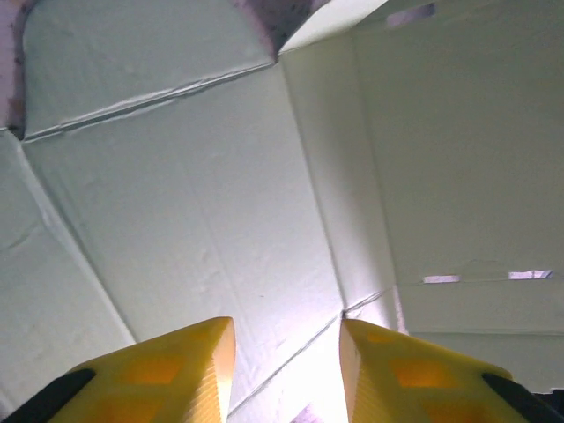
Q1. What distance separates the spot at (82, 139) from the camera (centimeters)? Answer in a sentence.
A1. From the lens, the spot at (82, 139) is about 10.8 centimeters away.

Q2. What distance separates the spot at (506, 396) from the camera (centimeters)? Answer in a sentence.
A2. From the lens, the spot at (506, 396) is about 5.6 centimeters away.

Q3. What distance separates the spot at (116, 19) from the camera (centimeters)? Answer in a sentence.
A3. From the lens, the spot at (116, 19) is about 11.0 centimeters away.

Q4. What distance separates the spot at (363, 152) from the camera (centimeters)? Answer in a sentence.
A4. From the lens, the spot at (363, 152) is about 19.0 centimeters away.

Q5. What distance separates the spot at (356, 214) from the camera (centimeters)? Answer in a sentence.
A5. From the lens, the spot at (356, 214) is about 19.9 centimeters away.

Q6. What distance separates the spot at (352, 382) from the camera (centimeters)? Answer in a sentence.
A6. From the lens, the spot at (352, 382) is about 7.6 centimeters away.

